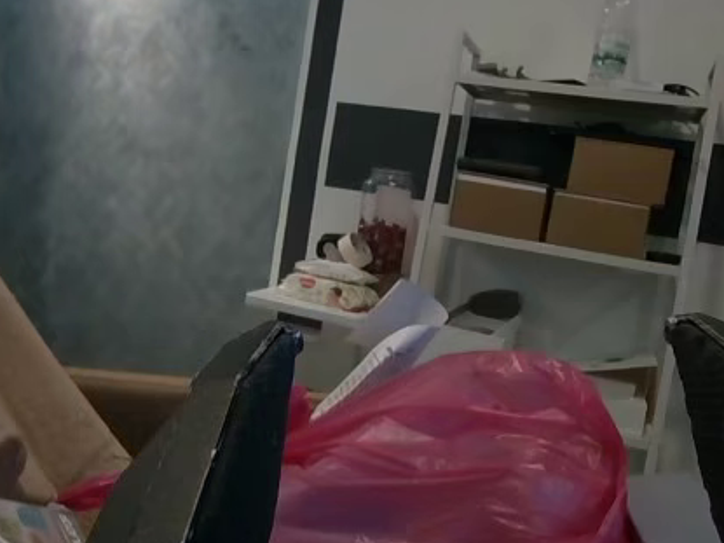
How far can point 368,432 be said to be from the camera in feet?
0.905

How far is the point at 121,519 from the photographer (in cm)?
7.1

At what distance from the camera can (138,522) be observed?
7.0 cm

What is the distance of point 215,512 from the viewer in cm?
7.3

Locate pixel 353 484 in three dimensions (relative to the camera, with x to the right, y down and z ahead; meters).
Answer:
(-0.003, 0.075, 0.256)

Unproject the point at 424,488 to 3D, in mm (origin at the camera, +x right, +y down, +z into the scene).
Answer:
(22, 75, 248)

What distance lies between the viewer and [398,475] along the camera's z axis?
25.4cm

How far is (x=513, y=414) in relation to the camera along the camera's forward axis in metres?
0.259

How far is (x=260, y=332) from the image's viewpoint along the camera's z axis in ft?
0.335

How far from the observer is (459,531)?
0.239m

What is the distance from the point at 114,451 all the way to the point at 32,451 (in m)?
0.041

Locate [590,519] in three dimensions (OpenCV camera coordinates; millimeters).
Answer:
(74, 80, 228)

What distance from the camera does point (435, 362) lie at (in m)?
0.295
